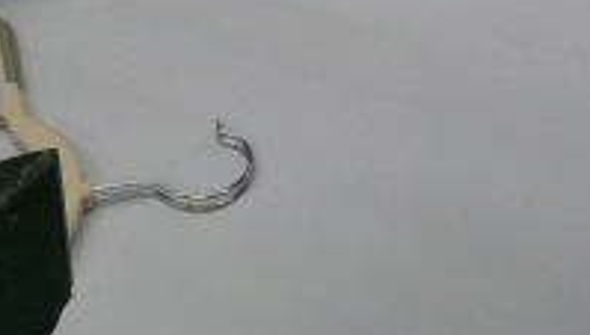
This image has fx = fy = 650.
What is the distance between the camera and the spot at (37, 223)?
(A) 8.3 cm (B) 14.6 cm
(A) 8.3 cm
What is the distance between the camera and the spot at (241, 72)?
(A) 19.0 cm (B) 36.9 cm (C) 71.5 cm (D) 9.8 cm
(B) 36.9 cm
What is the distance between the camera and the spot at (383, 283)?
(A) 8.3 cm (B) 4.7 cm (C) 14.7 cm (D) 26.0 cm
(D) 26.0 cm
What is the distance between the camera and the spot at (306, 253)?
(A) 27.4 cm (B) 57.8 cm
(A) 27.4 cm
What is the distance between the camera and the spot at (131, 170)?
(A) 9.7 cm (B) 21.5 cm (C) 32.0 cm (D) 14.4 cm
(C) 32.0 cm
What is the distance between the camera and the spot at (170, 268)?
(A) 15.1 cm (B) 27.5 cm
(B) 27.5 cm
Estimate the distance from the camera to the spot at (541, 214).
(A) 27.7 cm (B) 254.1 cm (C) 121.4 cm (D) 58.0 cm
(A) 27.7 cm
